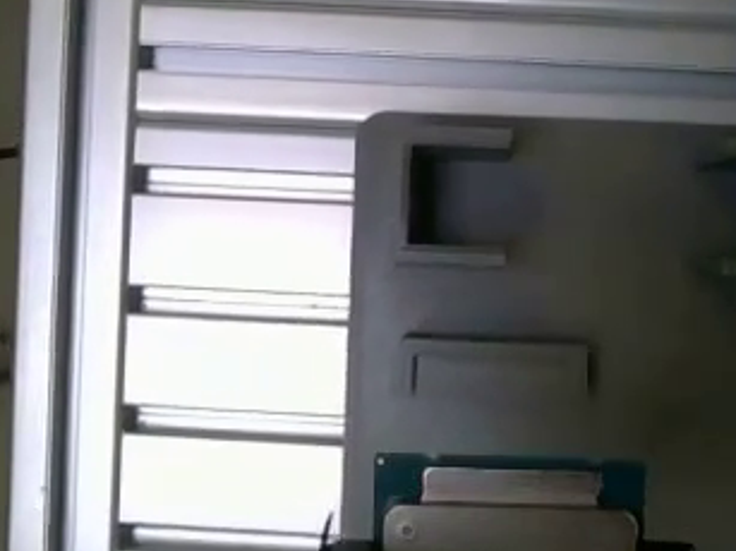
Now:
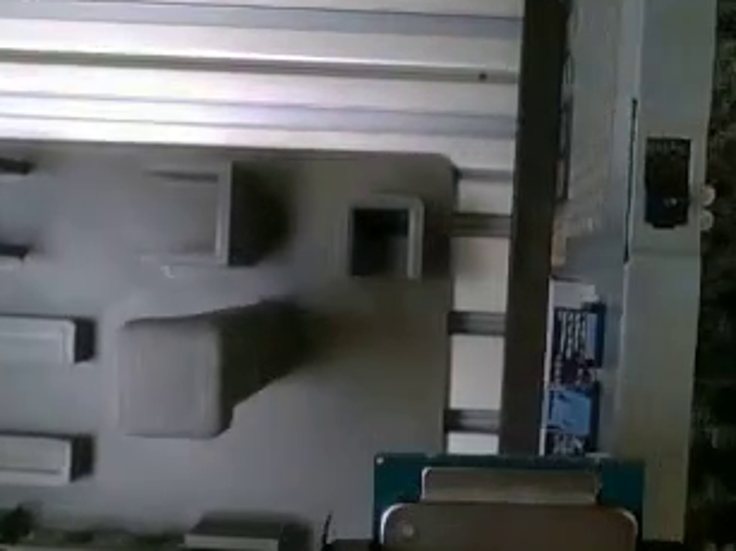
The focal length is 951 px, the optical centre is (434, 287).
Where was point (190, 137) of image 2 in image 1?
[706, 116]
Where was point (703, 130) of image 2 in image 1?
out of view
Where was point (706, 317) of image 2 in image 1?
out of view
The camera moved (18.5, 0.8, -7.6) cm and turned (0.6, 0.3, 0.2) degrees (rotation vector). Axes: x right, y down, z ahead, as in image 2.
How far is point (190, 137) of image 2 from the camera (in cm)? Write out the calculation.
Same point in image 1: (706, 116)
Lens distortion: small
With the camera's turn undone = (706, 116) rotated by (-0.6, -0.3, -0.2) degrees = (700, 126)
Parallax in x = 700 - 190 = 510 px
Pixels from centre = 700 - 434 = 266 px
Depth = (focal length * move right - pixels from centre * move ahead) / parallax = (951 * 18.5 - 266 * (-7.6)) / 510 = (17593.5 - (-2021.6)) / 510 = 19615.1 / 510 = 38.5 cm
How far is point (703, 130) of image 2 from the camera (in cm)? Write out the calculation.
Same point in image 1: out of view, so can't triangulate
Depth by eye ~ 20.7 cm
